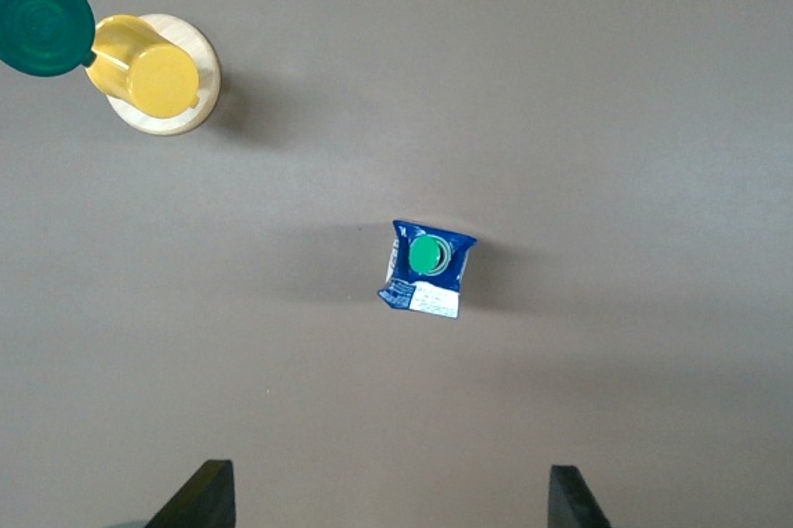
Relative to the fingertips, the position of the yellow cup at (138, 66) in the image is higher.
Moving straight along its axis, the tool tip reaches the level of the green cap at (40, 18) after 19.1 centimetres.
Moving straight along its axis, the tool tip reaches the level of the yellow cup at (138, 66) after 30.5 centimetres.
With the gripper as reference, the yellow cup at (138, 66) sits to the left.
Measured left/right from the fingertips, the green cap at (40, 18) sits 23.4 centimetres to the left.
